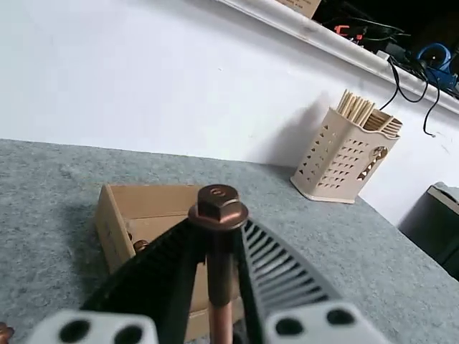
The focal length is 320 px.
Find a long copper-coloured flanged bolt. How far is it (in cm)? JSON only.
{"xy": [219, 211], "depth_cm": 11.1}
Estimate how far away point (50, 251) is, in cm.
29.5
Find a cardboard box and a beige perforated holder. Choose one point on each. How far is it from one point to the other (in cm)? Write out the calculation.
Cardboard box: pixel (133, 213), depth: about 36.5 cm
Beige perforated holder: pixel (345, 153), depth: about 59.9 cm
Gap across the image: about 33.2 cm
Depth gap = 59.9 - 36.5 = 23.4 cm
Distance = sqrt(gap across the image^2 + depth gap^2) = sqrt(33.2^2 + 23.4^2) = 40.6 cm
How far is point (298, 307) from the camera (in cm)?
7.9
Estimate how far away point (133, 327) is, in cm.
7.3
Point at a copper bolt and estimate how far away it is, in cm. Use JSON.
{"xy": [7, 332], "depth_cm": 21.1}
